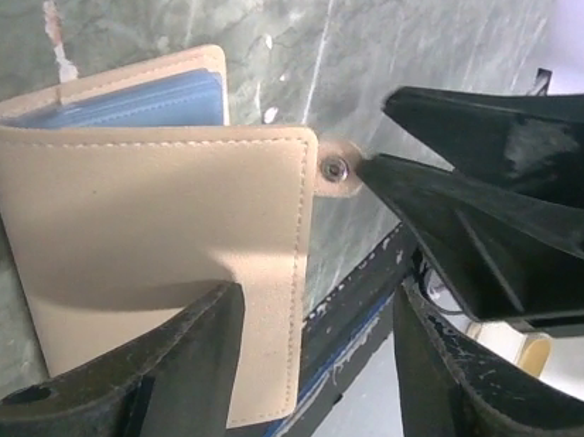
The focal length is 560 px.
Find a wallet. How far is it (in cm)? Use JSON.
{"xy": [139, 201], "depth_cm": 13.8}
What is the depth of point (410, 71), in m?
0.329
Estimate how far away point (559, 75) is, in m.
0.706
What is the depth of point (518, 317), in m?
0.204
